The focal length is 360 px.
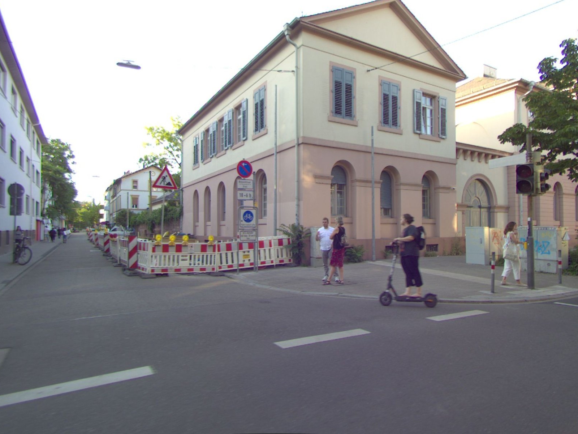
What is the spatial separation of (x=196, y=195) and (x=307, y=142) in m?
14.0

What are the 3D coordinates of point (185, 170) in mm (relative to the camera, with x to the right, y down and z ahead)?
(-7810, -3368, 26582)

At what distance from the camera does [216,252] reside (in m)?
11.8

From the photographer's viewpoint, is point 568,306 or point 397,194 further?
point 397,194

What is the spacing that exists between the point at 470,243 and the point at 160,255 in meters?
14.0

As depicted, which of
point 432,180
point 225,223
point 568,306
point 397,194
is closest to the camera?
point 568,306

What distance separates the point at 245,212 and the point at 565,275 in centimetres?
1010

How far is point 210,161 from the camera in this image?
2165 centimetres

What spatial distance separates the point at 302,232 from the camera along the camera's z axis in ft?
43.5

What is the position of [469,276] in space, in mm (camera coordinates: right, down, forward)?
(5230, 1666, 10451)

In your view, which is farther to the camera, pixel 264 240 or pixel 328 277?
pixel 264 240

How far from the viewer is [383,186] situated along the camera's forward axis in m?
16.2

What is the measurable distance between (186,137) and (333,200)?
626 inches

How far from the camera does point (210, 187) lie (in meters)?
21.7

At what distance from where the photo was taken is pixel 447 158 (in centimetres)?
1777

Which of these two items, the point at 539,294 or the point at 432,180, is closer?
the point at 539,294

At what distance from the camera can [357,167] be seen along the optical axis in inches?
580

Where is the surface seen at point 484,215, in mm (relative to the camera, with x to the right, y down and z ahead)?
(11191, -88, 20740)

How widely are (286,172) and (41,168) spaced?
128 ft

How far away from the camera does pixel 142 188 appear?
69.2 meters

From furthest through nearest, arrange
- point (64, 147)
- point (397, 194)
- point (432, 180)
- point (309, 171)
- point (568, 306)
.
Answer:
point (64, 147), point (432, 180), point (397, 194), point (309, 171), point (568, 306)

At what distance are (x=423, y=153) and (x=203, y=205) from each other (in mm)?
13620

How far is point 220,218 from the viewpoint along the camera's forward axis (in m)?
20.6
